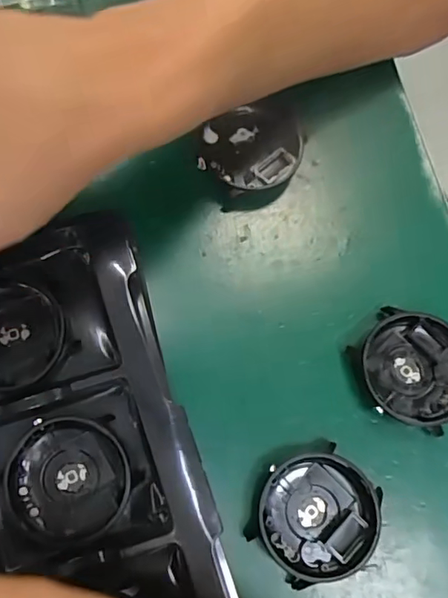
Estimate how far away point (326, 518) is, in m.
0.183
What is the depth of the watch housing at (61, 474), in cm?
18.4
